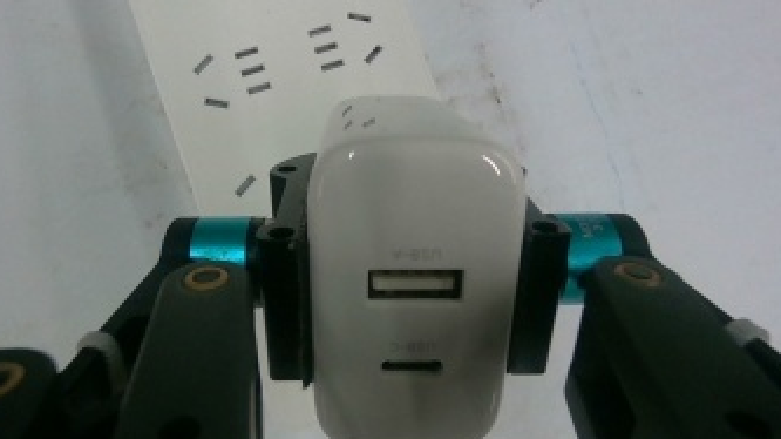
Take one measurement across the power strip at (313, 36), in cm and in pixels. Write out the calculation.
Physical size ≈ 8.5 cm
Edge pixels: (160, 88), (404, 6)
Size in pixels = √((404 - 160)² + (88 - 6)²) = 257 px
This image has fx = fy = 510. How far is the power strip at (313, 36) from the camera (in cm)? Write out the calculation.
Depth = focal length × physical size / size in pixels = 510 × 8.5 / 257 = 16.9 cm
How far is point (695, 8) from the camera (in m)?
0.218
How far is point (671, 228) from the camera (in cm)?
20.4
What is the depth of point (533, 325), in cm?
8.9
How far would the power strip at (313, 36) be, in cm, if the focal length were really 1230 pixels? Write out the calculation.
Depth = focal length × physical size / size in pixels = 1230 × 8.5 / 257 = 40.7 cm
